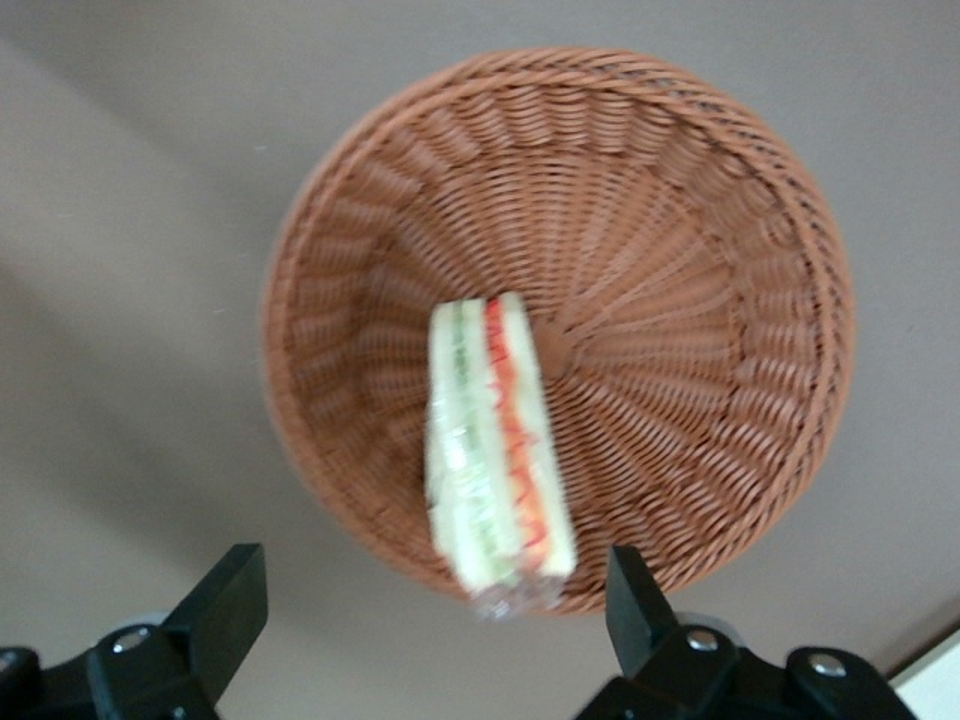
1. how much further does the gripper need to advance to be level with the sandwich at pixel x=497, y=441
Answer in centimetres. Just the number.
10.5
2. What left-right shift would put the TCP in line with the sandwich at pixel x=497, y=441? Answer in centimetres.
right by 1.9
